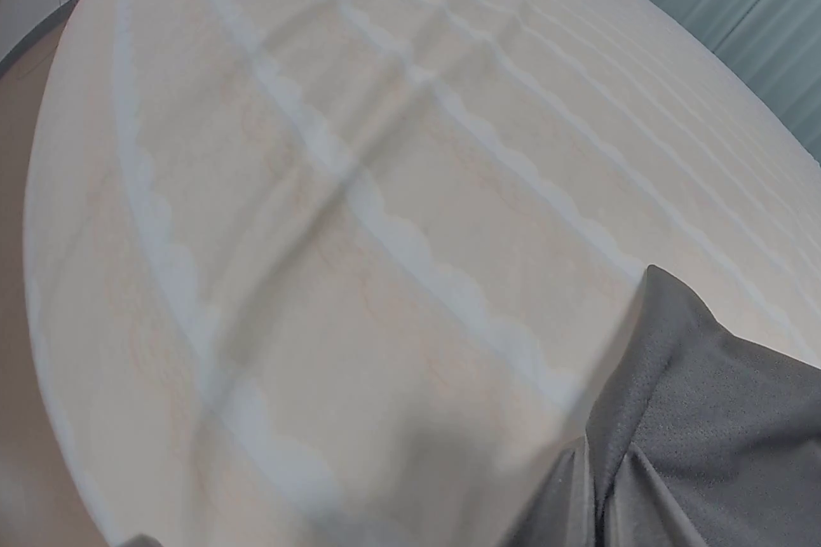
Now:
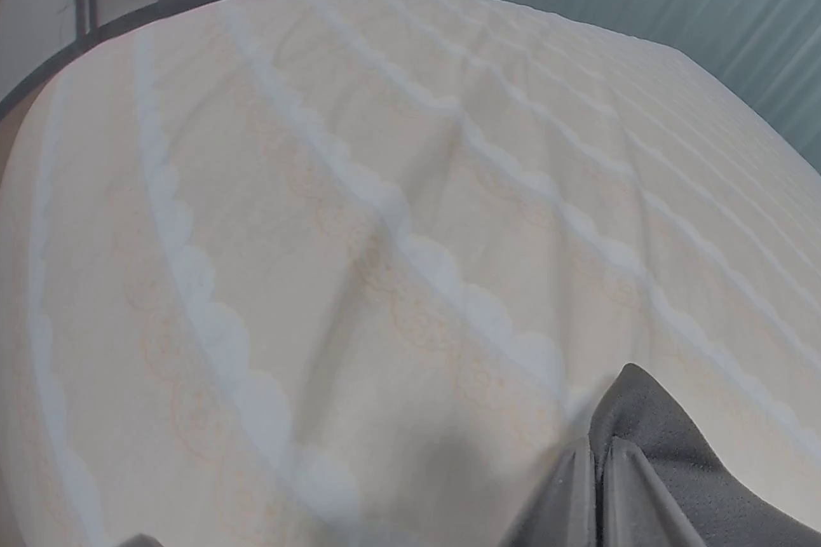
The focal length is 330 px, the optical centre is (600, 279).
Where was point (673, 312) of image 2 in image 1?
[517, 68]
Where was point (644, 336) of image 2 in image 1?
[484, 66]
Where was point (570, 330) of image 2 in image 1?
[430, 48]
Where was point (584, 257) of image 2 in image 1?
[456, 32]
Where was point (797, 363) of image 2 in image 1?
[643, 138]
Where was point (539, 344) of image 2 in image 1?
[407, 47]
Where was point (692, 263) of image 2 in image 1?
[551, 60]
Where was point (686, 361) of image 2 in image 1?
[515, 85]
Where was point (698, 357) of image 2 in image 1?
[527, 88]
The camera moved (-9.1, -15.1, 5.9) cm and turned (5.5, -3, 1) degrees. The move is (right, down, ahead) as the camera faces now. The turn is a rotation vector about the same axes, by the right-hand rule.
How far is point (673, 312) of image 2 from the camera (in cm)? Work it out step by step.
Same point in image 1: (517, 68)
Lens distortion: too large to triangulate
Estimated depth ~ 17.2 cm
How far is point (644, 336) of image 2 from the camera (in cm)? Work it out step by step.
Same point in image 1: (484, 66)
Lens distortion: too large to triangulate
Estimated depth ~ 15.1 cm
